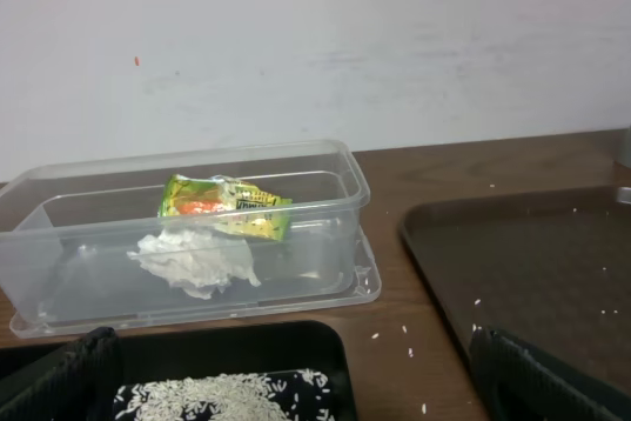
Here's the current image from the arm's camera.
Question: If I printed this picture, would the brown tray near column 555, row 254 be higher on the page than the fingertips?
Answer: Yes.

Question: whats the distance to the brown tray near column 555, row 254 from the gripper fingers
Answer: About 37 cm.

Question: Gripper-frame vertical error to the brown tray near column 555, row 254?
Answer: 12 cm down.

